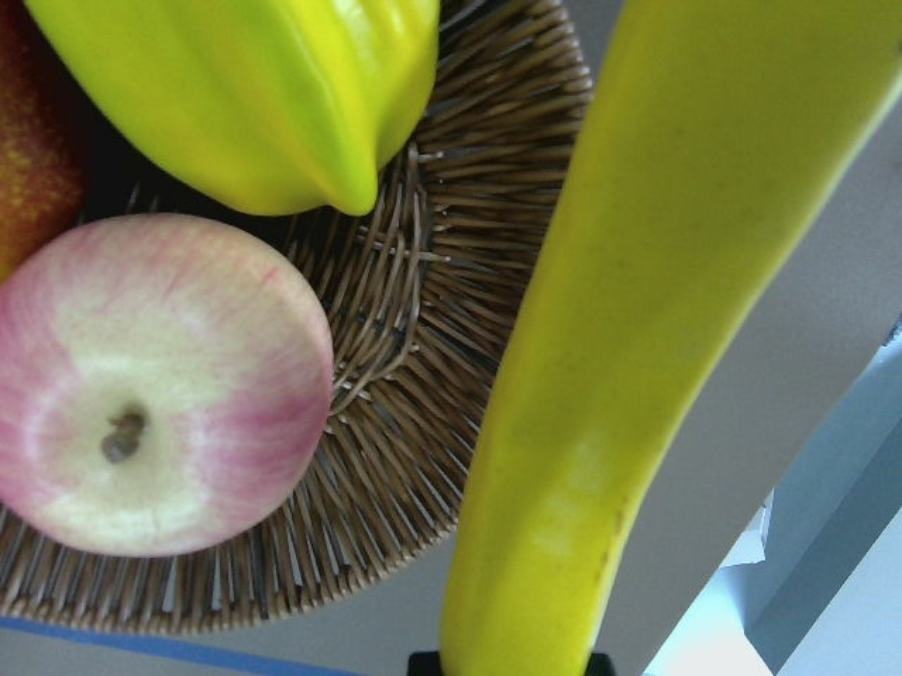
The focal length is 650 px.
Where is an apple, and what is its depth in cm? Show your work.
Location: (155, 380)
Edge pixels: (167, 214), (167, 555)
Size in pixels = 555 - 214 = 341 px
Real size ~ 7.6 cm
Depth = focal length * real size / size in pixels = 650 * 7.6 / 341 = 14.5 cm
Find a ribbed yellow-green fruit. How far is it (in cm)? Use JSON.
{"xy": [254, 85], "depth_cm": 11.6}
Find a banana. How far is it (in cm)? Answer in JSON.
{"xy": [592, 352], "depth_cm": 10.7}
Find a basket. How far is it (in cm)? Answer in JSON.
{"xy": [453, 297], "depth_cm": 20.0}
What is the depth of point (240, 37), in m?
0.11
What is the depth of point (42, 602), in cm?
19.4
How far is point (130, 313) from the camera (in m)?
0.13
